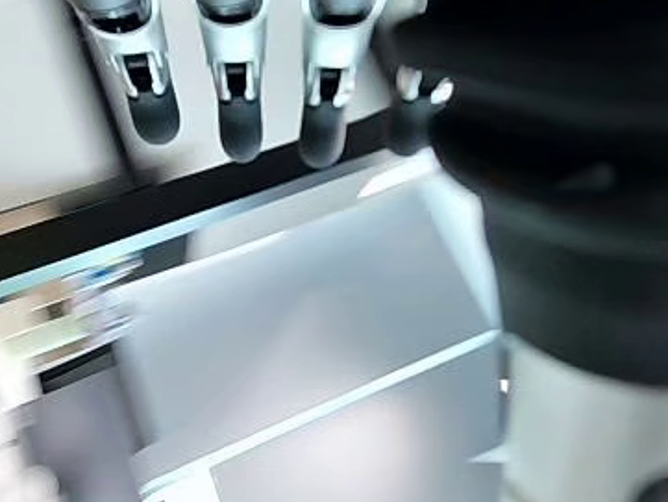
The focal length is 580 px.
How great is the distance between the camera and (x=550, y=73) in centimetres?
4.5

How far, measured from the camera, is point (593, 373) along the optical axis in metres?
0.063

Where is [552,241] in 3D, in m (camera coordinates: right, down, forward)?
(0.020, -0.001, 0.055)

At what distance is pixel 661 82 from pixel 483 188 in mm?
17

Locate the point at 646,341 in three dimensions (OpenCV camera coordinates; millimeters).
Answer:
(31, 9, 58)

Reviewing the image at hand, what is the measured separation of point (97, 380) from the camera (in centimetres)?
99.8

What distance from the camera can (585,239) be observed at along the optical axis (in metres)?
0.052

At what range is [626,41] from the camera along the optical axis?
4.2 centimetres

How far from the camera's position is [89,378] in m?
0.997

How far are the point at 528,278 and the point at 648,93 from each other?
23mm

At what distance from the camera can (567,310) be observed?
0.060 metres

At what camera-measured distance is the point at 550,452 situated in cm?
9.0

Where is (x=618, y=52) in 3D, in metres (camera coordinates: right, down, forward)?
(0.021, -0.014, 0.042)

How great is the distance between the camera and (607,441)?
6.8cm
